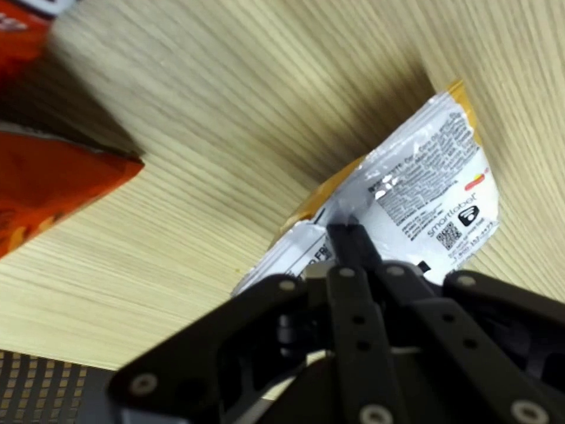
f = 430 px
1. is pixel [561, 351] more distant from the lens than pixel [512, 172]
No.
2. Judging from the image, how far is pixel [476, 50] from pixel [168, 167] in centimetres? Round it.
14
3. Depth check: which is nearer the camera, pixel [168, 167] or pixel [50, 215]?
pixel [50, 215]
4. In this picture, how far from the camera is pixel [267, 67] in centimetres? Round it.
16
5. Looking at this photo, what's the depth of pixel [279, 284] in centimetres? Round it.
12
6. what is distance of pixel [476, 50] to the camera
(in centimetres) Round it.
17
